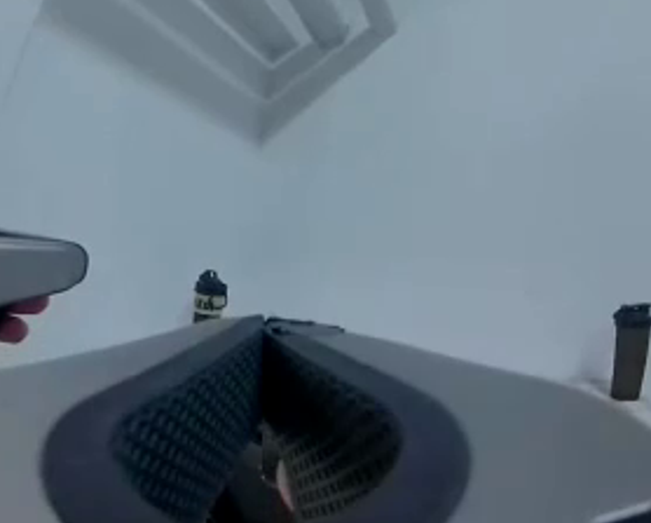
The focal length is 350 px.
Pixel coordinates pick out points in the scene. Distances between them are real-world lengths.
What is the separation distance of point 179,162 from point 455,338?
959 millimetres

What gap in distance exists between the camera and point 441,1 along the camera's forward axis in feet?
3.506

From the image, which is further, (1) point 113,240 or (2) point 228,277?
(2) point 228,277

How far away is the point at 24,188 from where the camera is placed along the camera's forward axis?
0.539 meters

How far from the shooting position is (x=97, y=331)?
2.580ft

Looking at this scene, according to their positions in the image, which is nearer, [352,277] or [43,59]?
[43,59]

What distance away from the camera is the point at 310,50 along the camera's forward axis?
124.1 centimetres

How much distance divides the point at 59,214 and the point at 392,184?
3.115ft

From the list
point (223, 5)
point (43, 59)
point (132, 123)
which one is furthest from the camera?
point (223, 5)

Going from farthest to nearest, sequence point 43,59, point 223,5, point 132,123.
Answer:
point 223,5 → point 132,123 → point 43,59

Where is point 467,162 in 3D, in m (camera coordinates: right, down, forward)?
(0.449, -0.285, 1.061)

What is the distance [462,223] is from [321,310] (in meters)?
0.519

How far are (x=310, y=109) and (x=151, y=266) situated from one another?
79.9 cm

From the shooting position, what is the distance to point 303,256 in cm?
123.6

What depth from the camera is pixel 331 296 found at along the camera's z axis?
47.24 inches

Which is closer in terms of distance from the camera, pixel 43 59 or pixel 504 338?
pixel 43 59

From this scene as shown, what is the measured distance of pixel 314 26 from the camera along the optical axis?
1.108 meters

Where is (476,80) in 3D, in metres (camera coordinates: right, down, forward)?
(0.523, -0.560, 1.042)

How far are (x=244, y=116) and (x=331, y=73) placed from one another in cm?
37.4

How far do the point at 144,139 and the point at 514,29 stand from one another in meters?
1.254

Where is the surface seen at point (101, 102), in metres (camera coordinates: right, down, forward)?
(-0.519, -0.344, 0.655)

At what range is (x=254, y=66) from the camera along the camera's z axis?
121.4 cm

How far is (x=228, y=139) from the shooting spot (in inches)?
44.91
